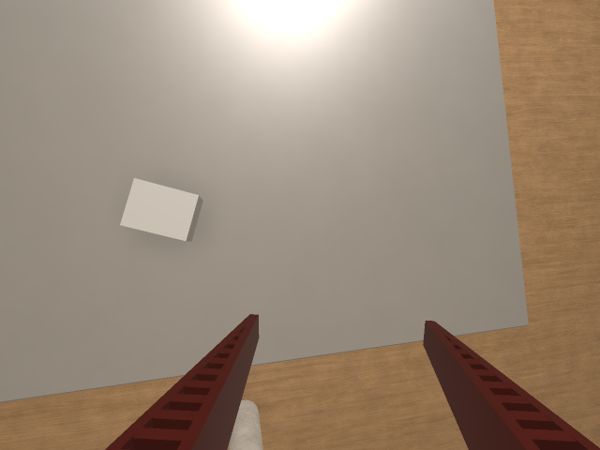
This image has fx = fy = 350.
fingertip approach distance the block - 231mm
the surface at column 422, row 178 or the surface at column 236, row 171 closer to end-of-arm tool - The surface at column 236, row 171
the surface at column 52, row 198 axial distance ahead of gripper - 253mm
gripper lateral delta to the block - Left: 188mm
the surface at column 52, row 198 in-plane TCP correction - Left: 332mm and up: 25mm
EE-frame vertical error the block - Up: 15mm
